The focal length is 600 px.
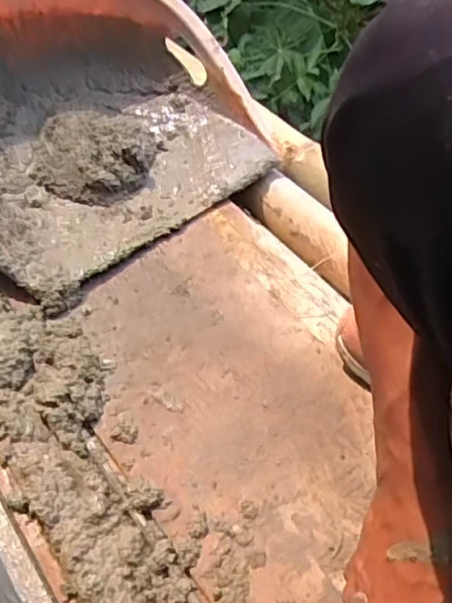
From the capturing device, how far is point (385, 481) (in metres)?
0.380

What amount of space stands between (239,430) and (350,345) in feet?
0.459

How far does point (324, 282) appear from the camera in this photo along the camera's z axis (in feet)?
2.320

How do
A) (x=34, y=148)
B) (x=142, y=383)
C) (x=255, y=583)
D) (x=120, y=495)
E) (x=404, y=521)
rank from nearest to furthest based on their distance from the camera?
1. (x=404, y=521)
2. (x=255, y=583)
3. (x=120, y=495)
4. (x=142, y=383)
5. (x=34, y=148)

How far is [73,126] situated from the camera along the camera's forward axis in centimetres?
82.4

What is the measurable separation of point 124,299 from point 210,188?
0.650ft

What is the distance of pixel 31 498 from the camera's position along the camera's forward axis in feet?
1.700

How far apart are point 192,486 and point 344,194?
15.12 inches

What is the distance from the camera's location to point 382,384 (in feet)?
1.241

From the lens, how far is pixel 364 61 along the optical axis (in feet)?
0.656

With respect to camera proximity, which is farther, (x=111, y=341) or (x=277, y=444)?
(x=111, y=341)

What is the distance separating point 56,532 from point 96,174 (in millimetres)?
454

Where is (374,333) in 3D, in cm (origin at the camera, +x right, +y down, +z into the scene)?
(9.4, 2.1, 38.3)

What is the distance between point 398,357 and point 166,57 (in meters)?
0.679

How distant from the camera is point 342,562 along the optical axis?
0.501 metres

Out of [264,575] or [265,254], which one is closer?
[264,575]

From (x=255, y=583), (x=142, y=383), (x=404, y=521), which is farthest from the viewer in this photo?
(x=142, y=383)

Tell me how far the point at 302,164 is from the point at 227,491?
1.609 feet

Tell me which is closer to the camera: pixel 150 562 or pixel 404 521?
pixel 404 521

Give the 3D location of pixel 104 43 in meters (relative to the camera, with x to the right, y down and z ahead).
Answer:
(-0.190, -0.399, 0.963)

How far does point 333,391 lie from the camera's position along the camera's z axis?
1.989ft

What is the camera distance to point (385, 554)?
0.363 meters

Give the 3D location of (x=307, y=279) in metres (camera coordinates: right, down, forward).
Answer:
(0.095, -0.024, 0.706)
